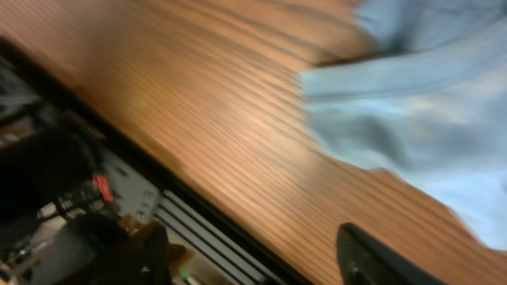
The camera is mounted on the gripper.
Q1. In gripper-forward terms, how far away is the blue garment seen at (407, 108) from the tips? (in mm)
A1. 72 millimetres

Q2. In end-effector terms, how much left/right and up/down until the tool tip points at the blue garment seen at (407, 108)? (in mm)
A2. right by 91 millimetres, up by 27 millimetres

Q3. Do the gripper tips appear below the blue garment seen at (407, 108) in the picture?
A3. yes

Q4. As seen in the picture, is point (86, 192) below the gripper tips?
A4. no

